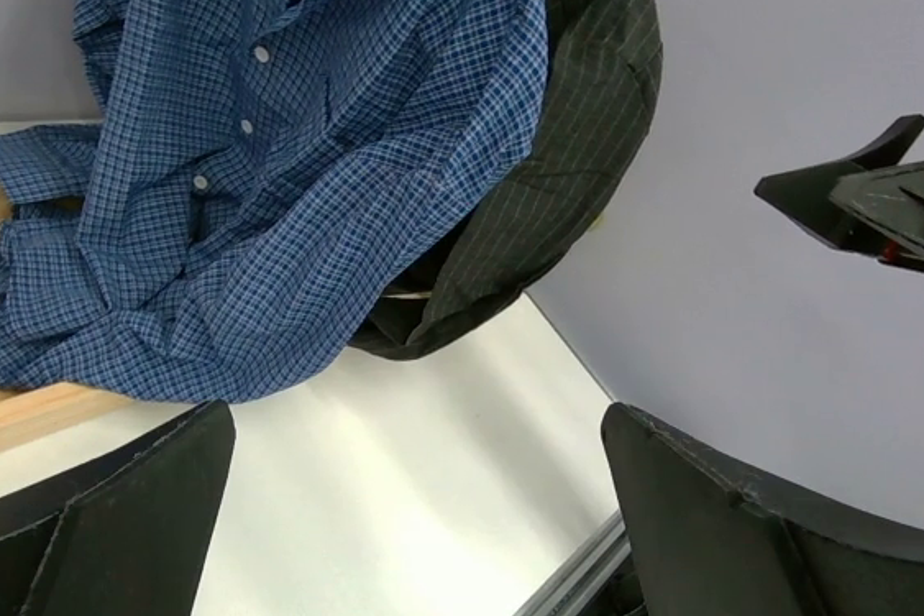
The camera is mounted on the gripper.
**To grab the blue check shirt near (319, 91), do I steer left or right?**
Left.

